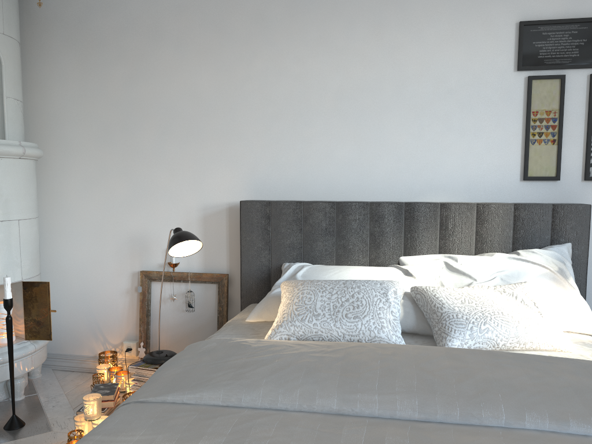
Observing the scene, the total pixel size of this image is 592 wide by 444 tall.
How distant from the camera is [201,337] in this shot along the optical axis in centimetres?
296

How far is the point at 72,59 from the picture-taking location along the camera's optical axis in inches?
116

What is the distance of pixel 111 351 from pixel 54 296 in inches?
19.6

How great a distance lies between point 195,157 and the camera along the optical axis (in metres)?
2.86

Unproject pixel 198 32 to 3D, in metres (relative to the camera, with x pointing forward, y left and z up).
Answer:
(2.79, 0.53, 1.08)

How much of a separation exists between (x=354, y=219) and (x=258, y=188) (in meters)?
0.59

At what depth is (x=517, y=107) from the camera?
252 centimetres

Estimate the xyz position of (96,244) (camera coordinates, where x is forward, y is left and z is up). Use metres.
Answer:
(3.03, 1.18, -0.08)

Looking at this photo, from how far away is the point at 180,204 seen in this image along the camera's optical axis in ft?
9.54

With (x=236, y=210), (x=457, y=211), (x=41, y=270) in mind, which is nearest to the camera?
(x=457, y=211)

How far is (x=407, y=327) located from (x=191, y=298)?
139cm

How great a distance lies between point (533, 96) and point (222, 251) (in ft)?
5.88

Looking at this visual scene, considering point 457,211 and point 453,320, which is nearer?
point 453,320

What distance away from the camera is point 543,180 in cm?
251

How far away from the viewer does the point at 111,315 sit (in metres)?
3.06

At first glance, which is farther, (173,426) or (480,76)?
(480,76)

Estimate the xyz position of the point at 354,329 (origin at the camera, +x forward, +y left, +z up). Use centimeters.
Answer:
(187, -21, -36)

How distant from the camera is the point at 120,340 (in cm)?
306

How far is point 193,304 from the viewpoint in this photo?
2.95 meters

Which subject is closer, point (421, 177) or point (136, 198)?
point (421, 177)

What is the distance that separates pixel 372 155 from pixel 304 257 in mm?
636

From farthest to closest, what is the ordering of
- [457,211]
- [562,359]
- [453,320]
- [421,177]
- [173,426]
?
[421,177] > [457,211] > [453,320] > [562,359] > [173,426]

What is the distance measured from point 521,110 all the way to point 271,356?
179 cm
